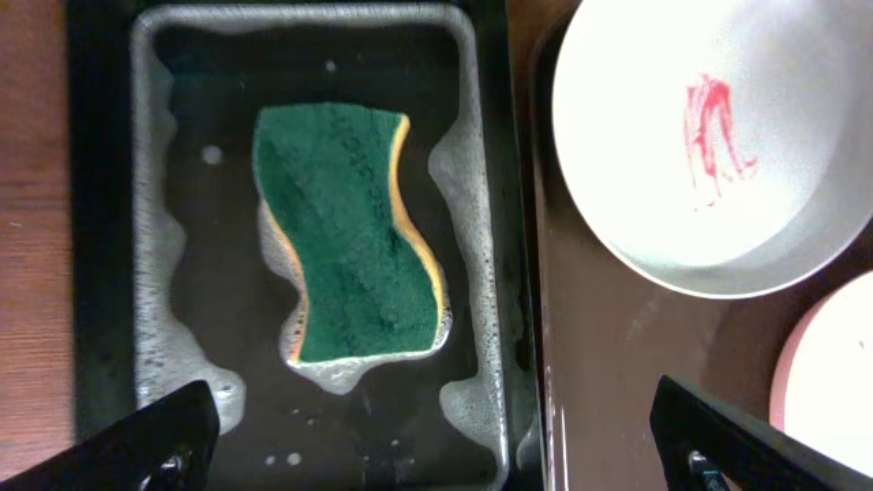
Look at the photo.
From the end effector fingertips to the container seen at <102, 205> it is 20.4 centimeters.
Relative to the gripper, the tray seen at <600, 356> is on the right.
The tray seen at <600, 356> lies at roughly 23.2 centimeters from the camera.
